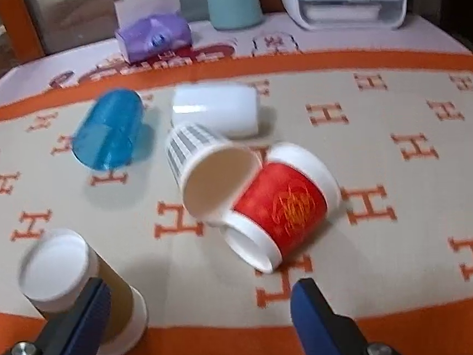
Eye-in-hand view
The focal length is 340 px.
The way the red paper cup near (292, 194) must go, vertically in the frame, to land at the white cup near (222, 107) is up.
To place the blue plastic cup near (105, 137) at the white cup near (222, 107), the robot would have to move it horizontally to the right in the image.
In image terms, the vertical direction the red paper cup near (292, 194) must move to reach the blue plastic cup near (105, 137) is up.
direction to move the red paper cup near (292, 194) to reach the blue plastic cup near (105, 137), left or right: left
Judged by distance to the camera, the blue plastic cup near (105, 137) versus the red paper cup near (292, 194) is farther.
